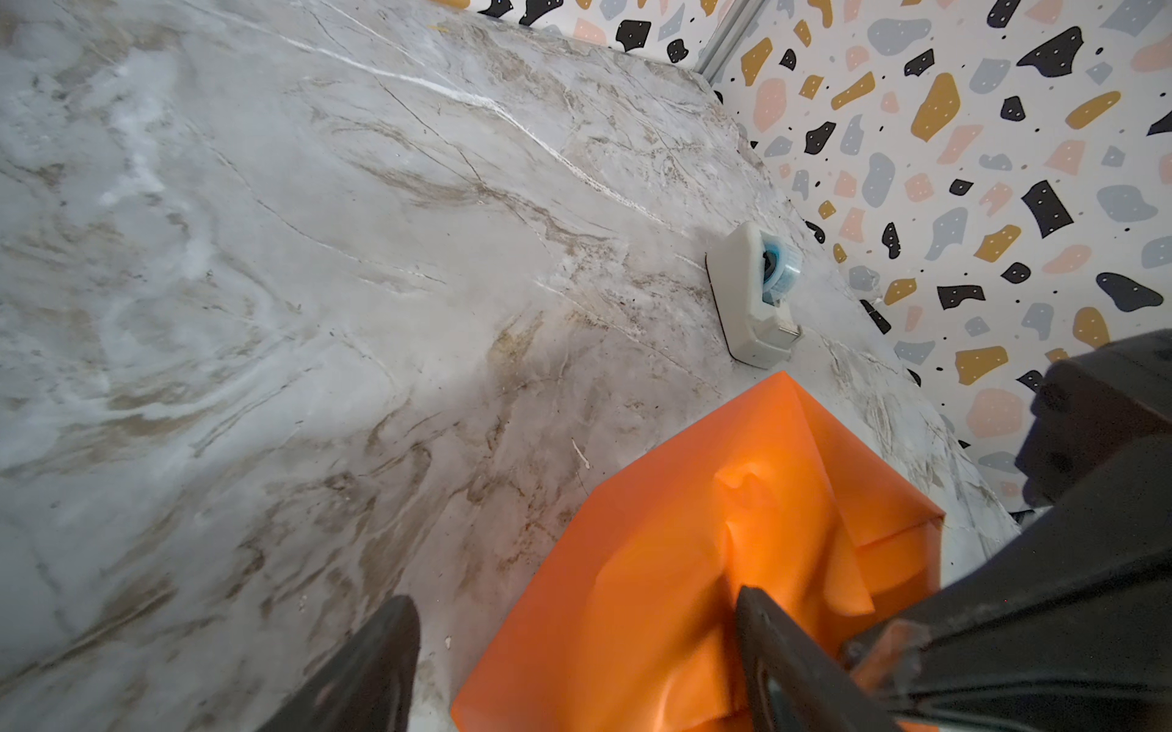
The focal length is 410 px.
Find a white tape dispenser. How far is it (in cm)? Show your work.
Location: (752, 297)
Endpoints: (754, 222), (755, 366)
Apparent span = √((755 - 754)² + (366 - 222)²) = 144 px
Physical span ≈ 11.9 cm
Distance = focal length × physical span / apparent span = 410 × 11.9 / 144 = 33.9 cm
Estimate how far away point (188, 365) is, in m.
0.173
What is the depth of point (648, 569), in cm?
9.9
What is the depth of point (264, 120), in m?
0.238
